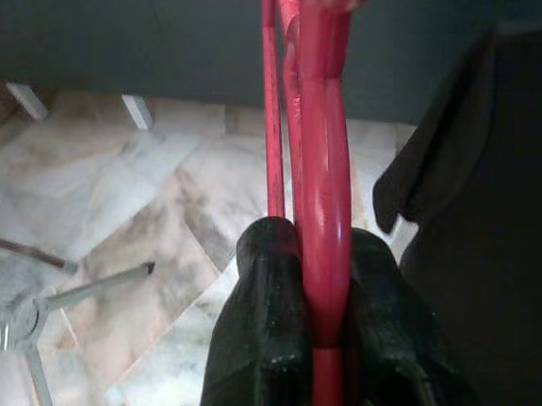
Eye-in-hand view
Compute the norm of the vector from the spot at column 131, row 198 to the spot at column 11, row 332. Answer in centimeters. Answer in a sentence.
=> The distance separating the spot at column 131, row 198 and the spot at column 11, row 332 is roughly 53 cm.
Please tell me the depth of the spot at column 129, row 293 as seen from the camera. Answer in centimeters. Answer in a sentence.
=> The range from the camera to the spot at column 129, row 293 is 86 cm.
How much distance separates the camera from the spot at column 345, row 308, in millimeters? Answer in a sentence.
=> From where the picture was taken, the spot at column 345, row 308 is about 67 mm away.
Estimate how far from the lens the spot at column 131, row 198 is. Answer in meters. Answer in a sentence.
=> Relative to the camera, the spot at column 131, row 198 sits at a depth of 1.01 m.
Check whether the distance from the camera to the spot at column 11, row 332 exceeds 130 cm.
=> no
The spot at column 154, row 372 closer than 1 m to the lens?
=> yes
